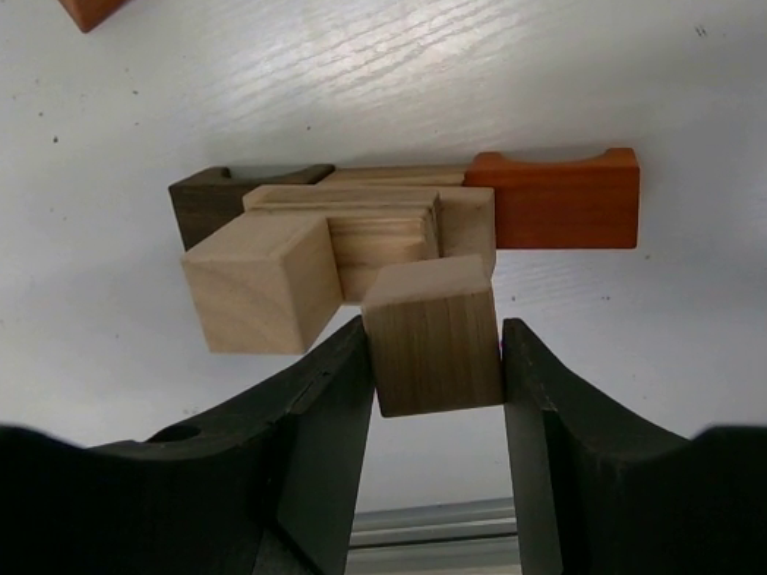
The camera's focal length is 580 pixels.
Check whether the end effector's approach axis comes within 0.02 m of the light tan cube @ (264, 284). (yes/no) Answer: No.
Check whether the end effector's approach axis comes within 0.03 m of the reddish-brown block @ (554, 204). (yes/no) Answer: No.
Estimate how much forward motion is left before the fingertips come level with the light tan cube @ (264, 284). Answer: 0.6 cm or so.
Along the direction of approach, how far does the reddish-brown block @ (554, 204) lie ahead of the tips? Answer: About 6.1 cm along the axis.
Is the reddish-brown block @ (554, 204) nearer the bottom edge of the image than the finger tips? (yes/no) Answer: No.
